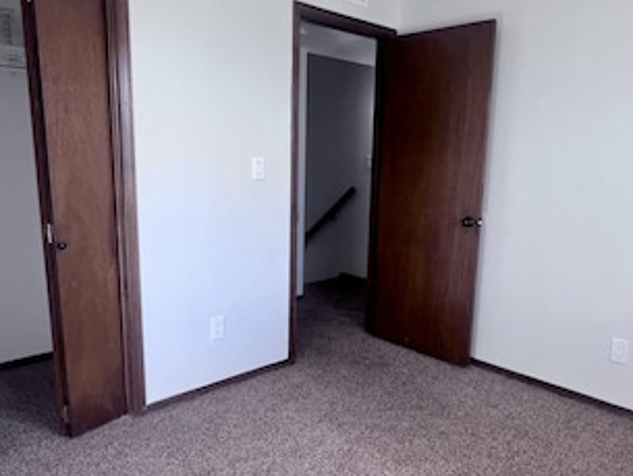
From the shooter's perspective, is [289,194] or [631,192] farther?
[289,194]

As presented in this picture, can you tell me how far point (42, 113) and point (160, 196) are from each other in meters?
0.60

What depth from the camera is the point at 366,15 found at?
329cm

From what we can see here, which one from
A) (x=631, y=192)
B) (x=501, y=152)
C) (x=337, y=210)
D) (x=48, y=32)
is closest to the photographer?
(x=48, y=32)

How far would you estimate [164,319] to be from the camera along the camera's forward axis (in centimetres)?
264

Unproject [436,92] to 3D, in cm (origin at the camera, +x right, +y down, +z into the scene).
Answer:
(74, -88, 321)

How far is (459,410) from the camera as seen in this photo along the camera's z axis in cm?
270

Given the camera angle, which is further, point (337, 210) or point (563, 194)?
point (337, 210)

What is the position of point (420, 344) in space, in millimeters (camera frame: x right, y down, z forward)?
(703, 712, 3471)

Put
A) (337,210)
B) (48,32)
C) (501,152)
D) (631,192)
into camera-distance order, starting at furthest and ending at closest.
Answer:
(337,210), (501,152), (631,192), (48,32)

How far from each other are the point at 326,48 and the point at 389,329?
2.67 metres

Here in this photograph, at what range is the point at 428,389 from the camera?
293 cm

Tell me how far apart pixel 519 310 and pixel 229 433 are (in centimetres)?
177

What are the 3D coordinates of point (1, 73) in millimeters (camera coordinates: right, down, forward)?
(-1723, -895, 2963)

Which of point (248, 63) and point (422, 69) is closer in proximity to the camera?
point (248, 63)

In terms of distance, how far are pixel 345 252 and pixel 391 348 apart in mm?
1939

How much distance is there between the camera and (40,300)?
3285 mm

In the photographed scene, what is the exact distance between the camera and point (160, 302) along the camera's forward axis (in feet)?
8.58

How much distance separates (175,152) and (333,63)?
9.47 ft

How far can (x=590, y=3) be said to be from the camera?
2626 millimetres

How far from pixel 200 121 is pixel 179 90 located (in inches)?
6.9

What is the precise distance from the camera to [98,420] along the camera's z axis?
2475 mm

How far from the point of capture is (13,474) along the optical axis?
2.13 meters
